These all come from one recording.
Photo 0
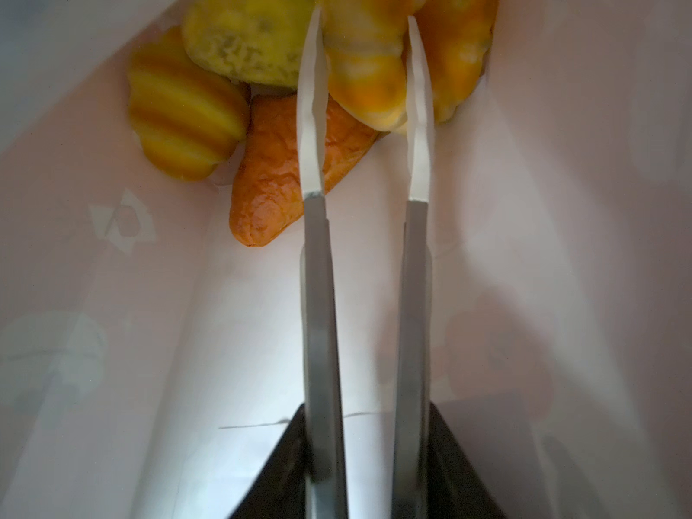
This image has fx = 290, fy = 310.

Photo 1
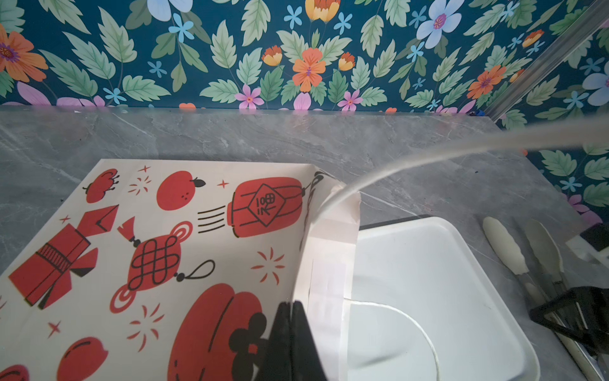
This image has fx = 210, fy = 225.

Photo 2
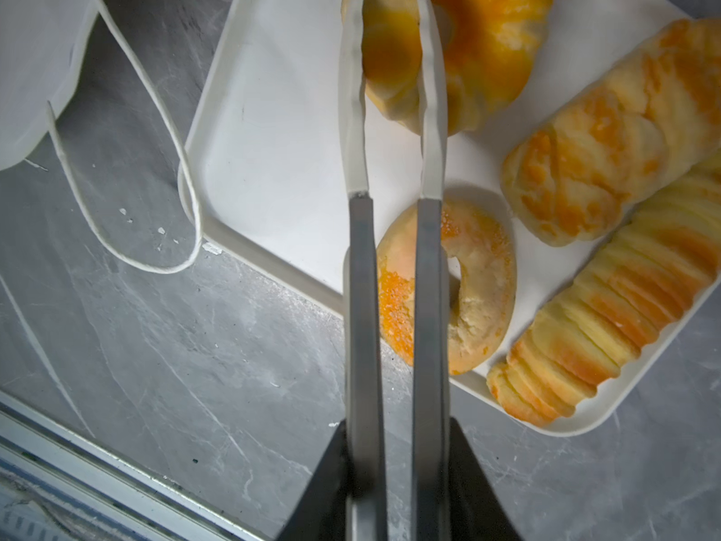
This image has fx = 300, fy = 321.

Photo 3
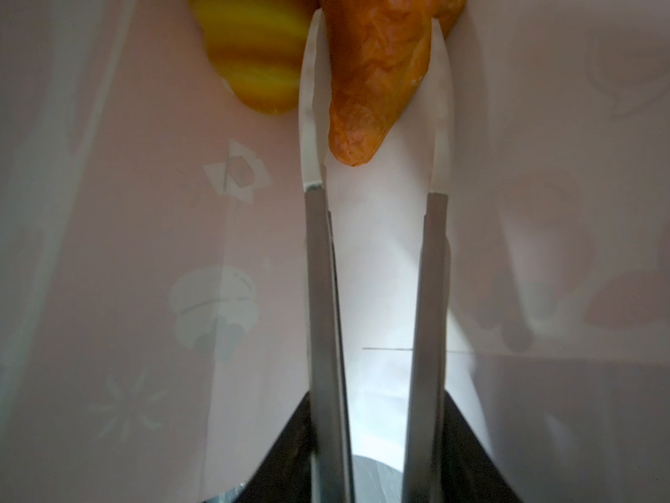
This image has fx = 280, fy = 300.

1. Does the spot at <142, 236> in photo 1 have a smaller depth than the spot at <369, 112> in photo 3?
no
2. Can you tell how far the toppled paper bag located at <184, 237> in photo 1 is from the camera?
210 mm
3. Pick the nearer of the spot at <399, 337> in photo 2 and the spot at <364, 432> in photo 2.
the spot at <364, 432> in photo 2
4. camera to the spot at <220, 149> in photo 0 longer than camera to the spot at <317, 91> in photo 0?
yes
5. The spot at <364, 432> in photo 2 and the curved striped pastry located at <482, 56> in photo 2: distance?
141 mm
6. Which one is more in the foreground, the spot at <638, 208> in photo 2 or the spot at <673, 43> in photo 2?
the spot at <673, 43> in photo 2
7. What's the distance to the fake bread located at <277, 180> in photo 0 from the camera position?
165 mm
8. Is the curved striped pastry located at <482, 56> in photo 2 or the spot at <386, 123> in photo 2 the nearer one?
the curved striped pastry located at <482, 56> in photo 2
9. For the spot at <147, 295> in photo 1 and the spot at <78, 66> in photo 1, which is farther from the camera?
the spot at <78, 66> in photo 1
